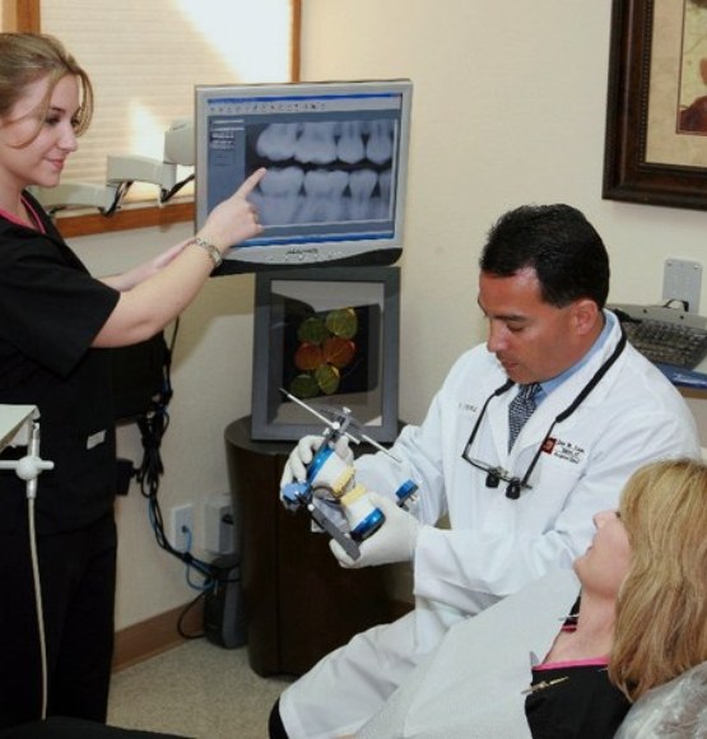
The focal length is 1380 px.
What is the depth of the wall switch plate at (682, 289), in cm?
303.1
